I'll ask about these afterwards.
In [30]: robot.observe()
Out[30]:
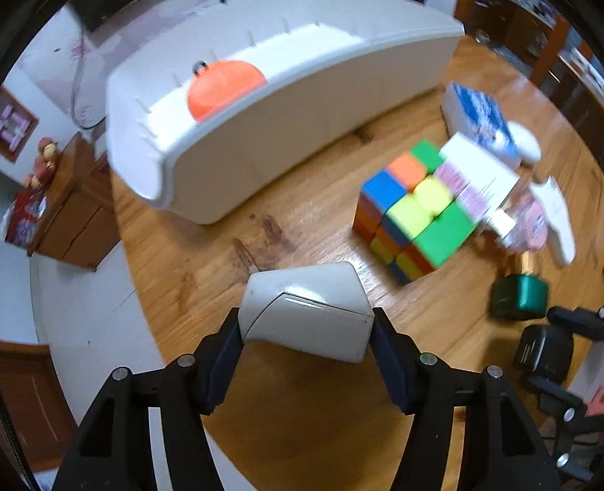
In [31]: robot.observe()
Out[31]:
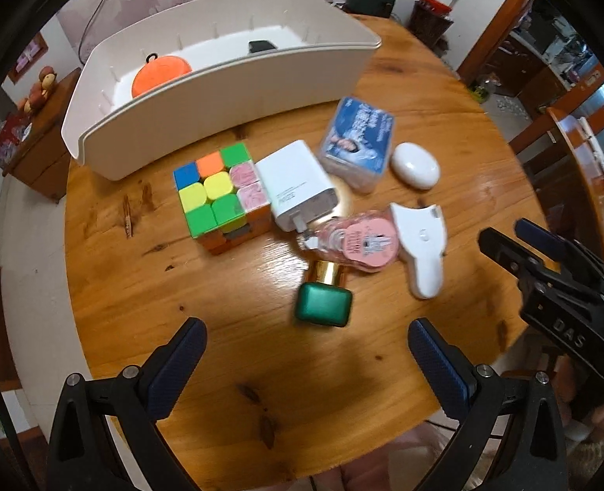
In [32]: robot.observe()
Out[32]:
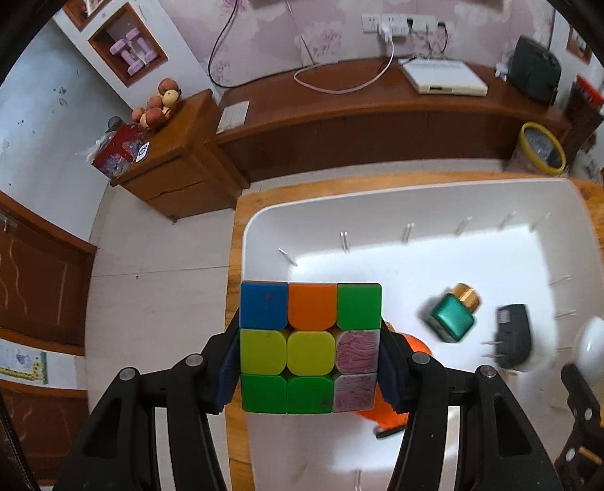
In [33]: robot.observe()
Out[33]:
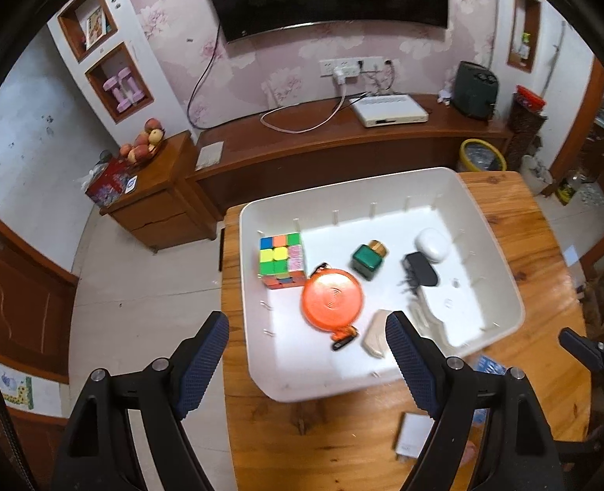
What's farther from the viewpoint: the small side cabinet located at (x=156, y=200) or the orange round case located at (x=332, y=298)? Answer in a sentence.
Checking the small side cabinet located at (x=156, y=200) against the orange round case located at (x=332, y=298), the farther from the camera turns out to be the small side cabinet.
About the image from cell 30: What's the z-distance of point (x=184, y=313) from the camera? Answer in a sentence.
From the look of it, point (x=184, y=313) is 15.8 centimetres from the camera.
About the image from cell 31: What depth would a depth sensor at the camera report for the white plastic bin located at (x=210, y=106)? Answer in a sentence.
The distance from the camera to the white plastic bin located at (x=210, y=106) is 16.9 centimetres.
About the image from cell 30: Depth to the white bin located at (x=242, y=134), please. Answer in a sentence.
The distance from the camera to the white bin located at (x=242, y=134) is 11.7 centimetres.
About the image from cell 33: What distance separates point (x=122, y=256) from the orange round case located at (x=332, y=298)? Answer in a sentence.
Taking depth into account, point (x=122, y=256) and the orange round case located at (x=332, y=298) are 164.0 centimetres apart.
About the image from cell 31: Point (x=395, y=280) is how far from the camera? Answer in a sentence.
The camera sees point (x=395, y=280) at a depth of 19.5 centimetres.
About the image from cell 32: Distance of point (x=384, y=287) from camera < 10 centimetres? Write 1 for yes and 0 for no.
0
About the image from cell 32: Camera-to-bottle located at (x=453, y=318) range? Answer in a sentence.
The depth of the bottle located at (x=453, y=318) is 15.0 centimetres.
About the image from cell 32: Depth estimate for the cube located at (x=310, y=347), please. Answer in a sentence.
The cube located at (x=310, y=347) lies at roughly 8.4 centimetres from the camera.
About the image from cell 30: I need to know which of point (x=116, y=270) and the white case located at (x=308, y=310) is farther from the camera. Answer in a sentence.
Comparing the white case located at (x=308, y=310) and point (x=116, y=270), the more distant object is point (x=116, y=270).
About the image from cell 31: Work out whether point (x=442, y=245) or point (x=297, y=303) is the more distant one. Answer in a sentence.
As for point (x=442, y=245) and point (x=297, y=303), the farther away is point (x=442, y=245).
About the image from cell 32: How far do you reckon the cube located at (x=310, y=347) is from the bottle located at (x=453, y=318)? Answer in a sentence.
The straight-line distance between the cube located at (x=310, y=347) and the bottle located at (x=453, y=318) is 13.1 centimetres.
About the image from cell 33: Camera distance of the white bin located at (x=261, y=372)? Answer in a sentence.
The white bin located at (x=261, y=372) lies at roughly 22.6 centimetres from the camera.
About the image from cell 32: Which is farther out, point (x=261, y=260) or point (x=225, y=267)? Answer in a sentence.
Of point (x=261, y=260) and point (x=225, y=267), the one farther from the camera is point (x=225, y=267).
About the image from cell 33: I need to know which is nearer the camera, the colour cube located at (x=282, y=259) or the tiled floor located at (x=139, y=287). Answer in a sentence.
Between the tiled floor located at (x=139, y=287) and the colour cube located at (x=282, y=259), the nearer to the camera turns out to be the colour cube.
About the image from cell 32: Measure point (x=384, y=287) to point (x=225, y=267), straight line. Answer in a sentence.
The 3D distance between point (x=384, y=287) and point (x=225, y=267) comes to 92.6 centimetres.
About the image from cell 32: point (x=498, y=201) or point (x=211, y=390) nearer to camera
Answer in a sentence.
Point (x=498, y=201) and point (x=211, y=390) differ in depth, and the closer of them is point (x=211, y=390).
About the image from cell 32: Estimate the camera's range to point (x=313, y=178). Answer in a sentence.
From the lens, point (x=313, y=178) is about 107.3 centimetres away.
